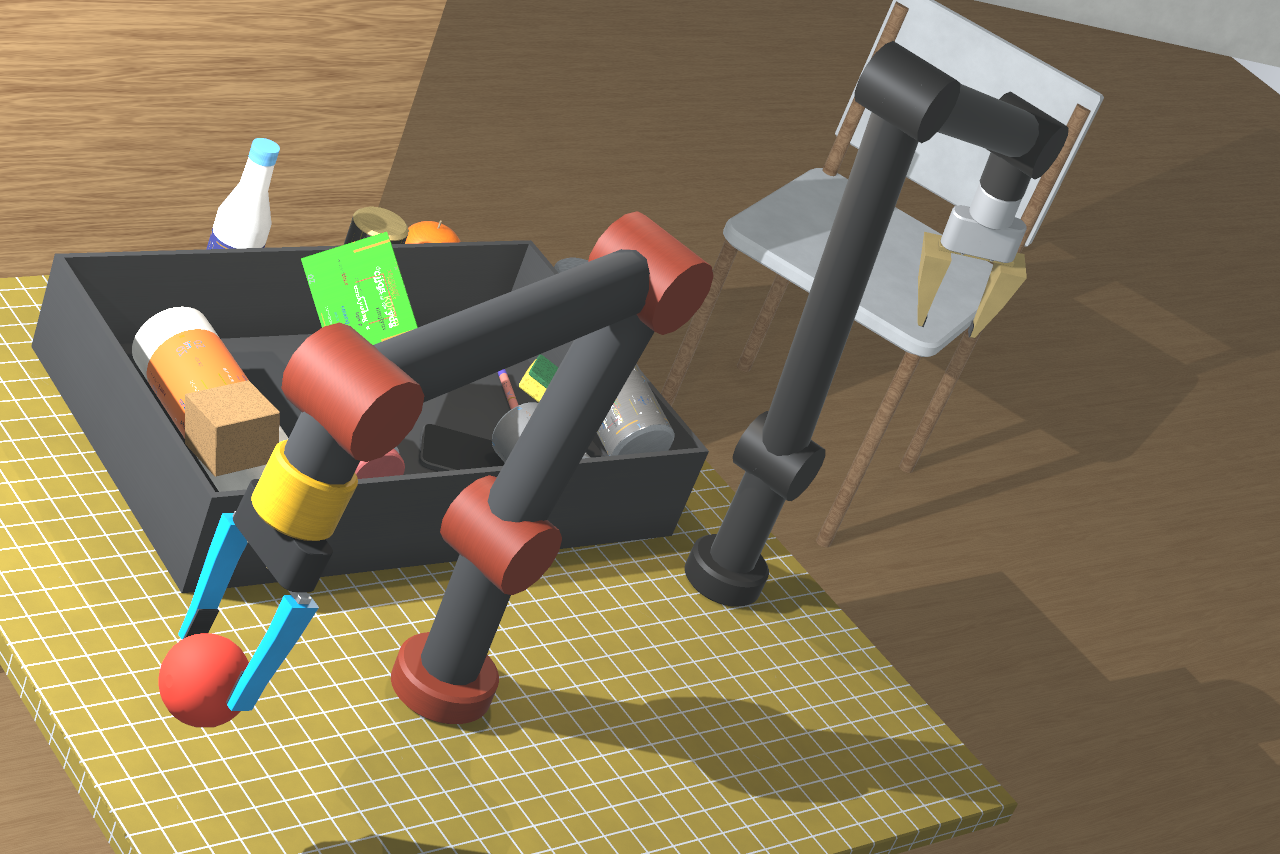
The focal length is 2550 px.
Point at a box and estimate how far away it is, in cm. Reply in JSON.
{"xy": [231, 427], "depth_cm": 246.6}
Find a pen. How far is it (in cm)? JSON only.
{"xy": [508, 389], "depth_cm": 293.3}
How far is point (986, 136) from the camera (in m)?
2.566
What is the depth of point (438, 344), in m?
2.063
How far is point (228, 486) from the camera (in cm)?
255.4
